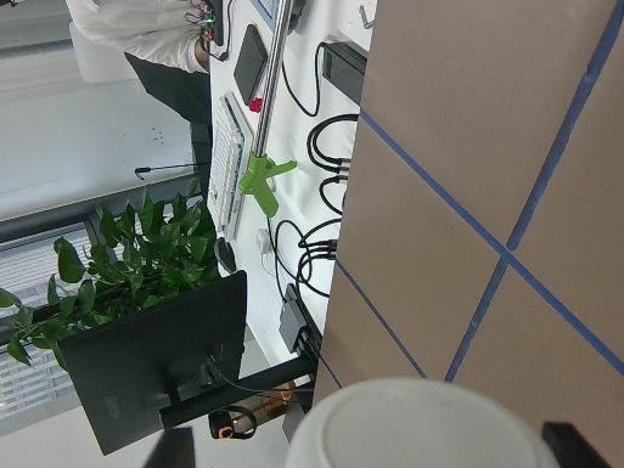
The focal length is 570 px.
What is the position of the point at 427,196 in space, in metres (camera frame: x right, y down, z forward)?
(0.114, -0.037, 0.558)

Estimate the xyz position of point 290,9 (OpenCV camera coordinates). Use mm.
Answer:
(-29, -296, 744)

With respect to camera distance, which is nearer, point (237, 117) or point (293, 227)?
point (293, 227)

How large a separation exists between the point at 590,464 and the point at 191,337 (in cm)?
94.6

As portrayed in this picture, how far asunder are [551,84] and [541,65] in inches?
0.61

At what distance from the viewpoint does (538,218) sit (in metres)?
0.437

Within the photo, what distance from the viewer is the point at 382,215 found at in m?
0.645

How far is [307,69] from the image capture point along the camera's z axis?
854 millimetres

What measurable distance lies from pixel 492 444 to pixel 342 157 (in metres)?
0.718

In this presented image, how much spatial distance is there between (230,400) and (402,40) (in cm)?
80.0

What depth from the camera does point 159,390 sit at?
1088mm

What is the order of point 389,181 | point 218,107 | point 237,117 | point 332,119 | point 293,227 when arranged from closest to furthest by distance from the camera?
point 389,181 < point 332,119 < point 293,227 < point 237,117 < point 218,107

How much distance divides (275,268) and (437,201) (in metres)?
0.718

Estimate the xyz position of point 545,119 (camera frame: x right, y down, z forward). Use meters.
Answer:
(0.168, -0.082, 0.404)

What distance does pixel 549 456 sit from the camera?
103 millimetres

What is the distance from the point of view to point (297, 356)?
1.291 meters

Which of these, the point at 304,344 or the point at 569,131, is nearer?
the point at 569,131

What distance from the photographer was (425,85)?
0.510m

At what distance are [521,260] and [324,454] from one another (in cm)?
40.3

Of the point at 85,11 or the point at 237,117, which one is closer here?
the point at 237,117

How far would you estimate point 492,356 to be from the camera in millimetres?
540

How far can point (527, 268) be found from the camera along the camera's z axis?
464mm

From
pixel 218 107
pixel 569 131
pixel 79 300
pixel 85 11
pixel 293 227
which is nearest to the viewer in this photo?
pixel 569 131
